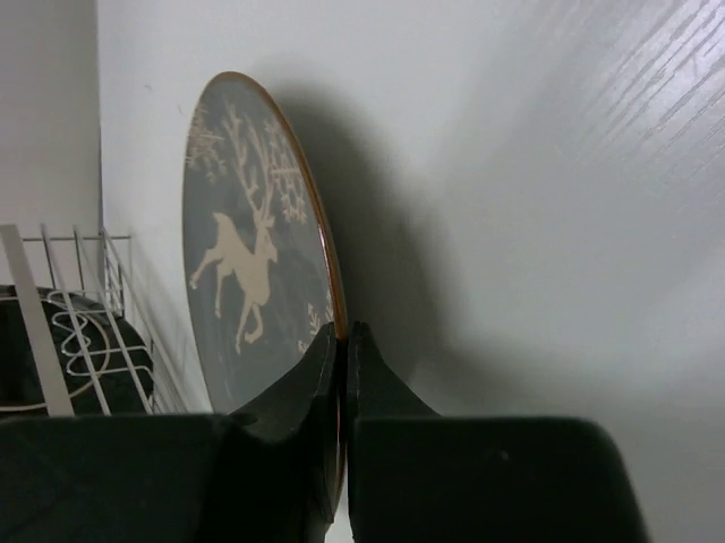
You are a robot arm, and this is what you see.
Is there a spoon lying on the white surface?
No, there is no spoon lying on the white surface.
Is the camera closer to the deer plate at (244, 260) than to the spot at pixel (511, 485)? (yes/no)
no
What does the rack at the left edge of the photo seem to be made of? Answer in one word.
Metal
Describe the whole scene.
A black gripper holds the edge of a grey, brown-rimmed plate decorated with a pale deer and branches. Behind it is a white surface that shows some wood-like grain in the upper right. At the left is part of a wire rack with something dark and round behind its bars.
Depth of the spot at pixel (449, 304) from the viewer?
13.9 centimeters
